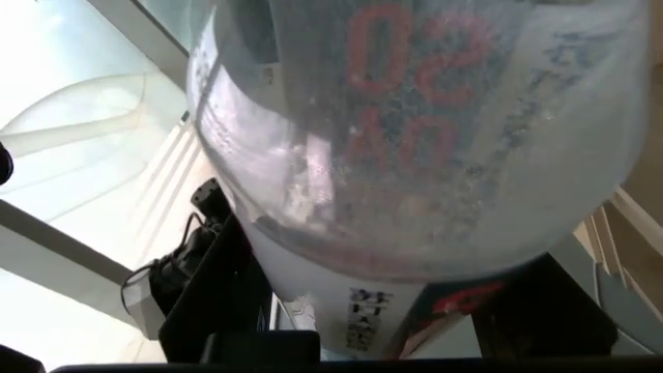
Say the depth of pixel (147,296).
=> 58.7 cm
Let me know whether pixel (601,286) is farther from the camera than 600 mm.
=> yes
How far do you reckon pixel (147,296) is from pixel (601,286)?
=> 113.7 cm
